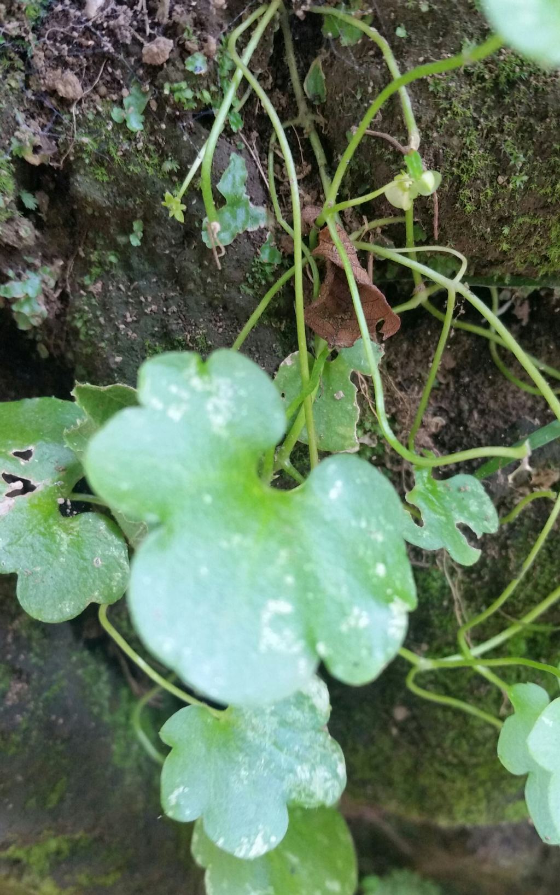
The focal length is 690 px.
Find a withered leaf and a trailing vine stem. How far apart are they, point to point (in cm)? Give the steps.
Withered leaf: at (339, 298), depth ≈ 12.1 cm
Trailing vine stem: at (296, 236), depth ≈ 11.5 cm
Gap in the image plane ≈ 1.2 cm
Depth gap = 12.1 - 11.5 = 0.6 cm
Distance = √(gap in the image plane² + depth gap²) = √(1.2² + 0.6²) = 1.3 cm
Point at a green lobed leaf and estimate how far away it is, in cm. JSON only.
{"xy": [249, 538], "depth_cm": 8.1}
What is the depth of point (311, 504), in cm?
8.5
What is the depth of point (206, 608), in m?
0.077
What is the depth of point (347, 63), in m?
0.121
